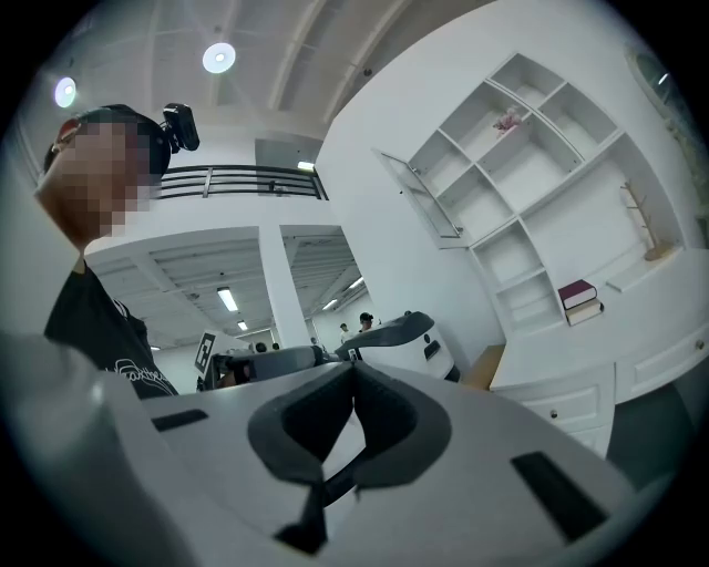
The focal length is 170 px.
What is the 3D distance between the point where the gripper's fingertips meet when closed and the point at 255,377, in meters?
0.119

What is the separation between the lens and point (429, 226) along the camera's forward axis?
1.914 feet

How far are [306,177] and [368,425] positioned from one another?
10.142 feet

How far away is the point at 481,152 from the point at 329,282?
13.218 feet

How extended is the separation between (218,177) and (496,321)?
328.2cm

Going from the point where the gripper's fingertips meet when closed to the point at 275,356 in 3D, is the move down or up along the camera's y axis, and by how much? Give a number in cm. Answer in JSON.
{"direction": "down", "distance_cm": 2.5}

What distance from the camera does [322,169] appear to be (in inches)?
85.36

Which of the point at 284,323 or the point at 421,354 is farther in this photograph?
the point at 284,323

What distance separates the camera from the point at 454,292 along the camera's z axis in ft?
3.334

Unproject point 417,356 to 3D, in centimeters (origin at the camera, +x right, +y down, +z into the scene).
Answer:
(31.7, 37.5, 77.6)

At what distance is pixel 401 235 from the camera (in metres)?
1.308

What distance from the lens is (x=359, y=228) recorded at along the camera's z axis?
5.665 feet

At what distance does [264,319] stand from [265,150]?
449.0cm

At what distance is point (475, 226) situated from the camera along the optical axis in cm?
83.5

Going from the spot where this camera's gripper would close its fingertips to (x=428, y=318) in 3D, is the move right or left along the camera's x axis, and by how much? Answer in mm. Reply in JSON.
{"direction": "right", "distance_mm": 456}

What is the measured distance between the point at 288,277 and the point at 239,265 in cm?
156.2

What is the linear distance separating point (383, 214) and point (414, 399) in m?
1.531

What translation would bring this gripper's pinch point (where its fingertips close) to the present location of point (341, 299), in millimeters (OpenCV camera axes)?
(-381, 493, 5019)

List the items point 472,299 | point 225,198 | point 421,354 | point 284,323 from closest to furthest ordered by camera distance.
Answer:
point 421,354
point 472,299
point 284,323
point 225,198

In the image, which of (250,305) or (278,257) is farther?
(250,305)

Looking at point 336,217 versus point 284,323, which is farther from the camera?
point 336,217

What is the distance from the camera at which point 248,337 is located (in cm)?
468.2

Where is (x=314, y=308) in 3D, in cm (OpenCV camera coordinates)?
(-125.5, 82.8, 510.1)

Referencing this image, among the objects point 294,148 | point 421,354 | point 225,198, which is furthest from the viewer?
point 294,148

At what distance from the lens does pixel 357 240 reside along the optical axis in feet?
5.862

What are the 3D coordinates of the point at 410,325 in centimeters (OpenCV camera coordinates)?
(30.2, 23.3, 86.1)

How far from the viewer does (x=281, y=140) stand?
8.458ft
